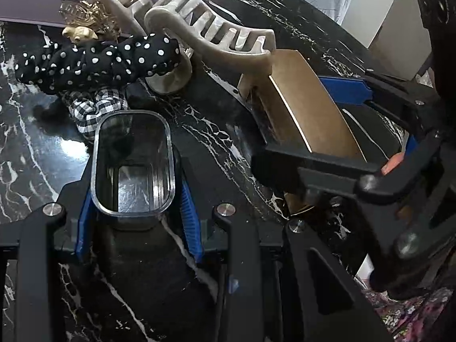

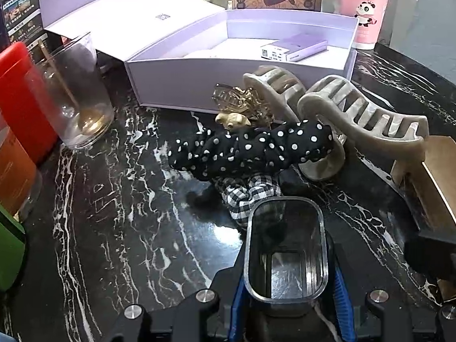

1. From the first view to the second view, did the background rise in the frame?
no
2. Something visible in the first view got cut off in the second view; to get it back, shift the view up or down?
down
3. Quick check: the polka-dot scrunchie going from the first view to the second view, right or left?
right
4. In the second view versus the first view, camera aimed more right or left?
left
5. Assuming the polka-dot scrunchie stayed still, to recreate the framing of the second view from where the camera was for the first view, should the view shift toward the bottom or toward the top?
toward the top
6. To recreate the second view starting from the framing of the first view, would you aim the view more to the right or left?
left
